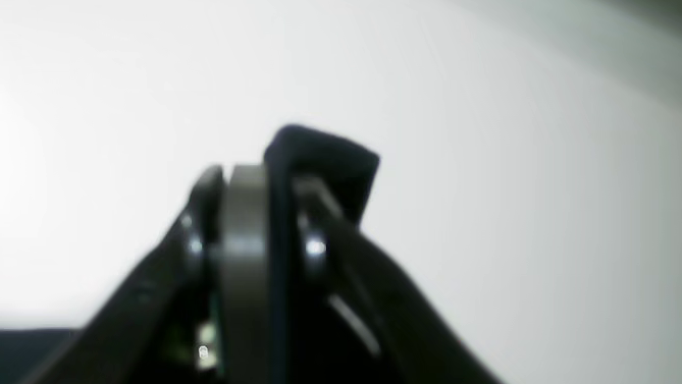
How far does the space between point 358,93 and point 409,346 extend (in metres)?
0.28

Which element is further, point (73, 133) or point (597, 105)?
point (597, 105)

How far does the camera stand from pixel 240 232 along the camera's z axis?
0.10 meters

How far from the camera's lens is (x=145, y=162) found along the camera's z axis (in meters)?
0.27

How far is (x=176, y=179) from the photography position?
27.0 centimetres

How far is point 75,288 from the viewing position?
22.8cm

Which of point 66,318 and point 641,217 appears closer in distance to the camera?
point 66,318

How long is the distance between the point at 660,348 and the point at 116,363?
0.34 m

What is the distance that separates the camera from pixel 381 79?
347 millimetres

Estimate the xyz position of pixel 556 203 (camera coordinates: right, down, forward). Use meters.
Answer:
(0.124, 0.008, 0.350)

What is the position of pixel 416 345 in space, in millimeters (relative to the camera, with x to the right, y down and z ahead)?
(10, 20, 73)

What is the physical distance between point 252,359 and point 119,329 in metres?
0.03

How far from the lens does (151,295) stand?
0.08 metres

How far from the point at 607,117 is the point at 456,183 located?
137mm

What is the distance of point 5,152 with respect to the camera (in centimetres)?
24.4

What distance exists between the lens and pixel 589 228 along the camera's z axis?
0.35 m

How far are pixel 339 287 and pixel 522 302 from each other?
0.24 metres

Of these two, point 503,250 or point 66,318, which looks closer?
point 66,318

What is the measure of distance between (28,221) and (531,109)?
30.3 cm

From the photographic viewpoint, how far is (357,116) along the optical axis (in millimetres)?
328

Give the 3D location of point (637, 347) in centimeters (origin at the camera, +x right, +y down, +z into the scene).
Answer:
(16.0, 8.6, 32.1)
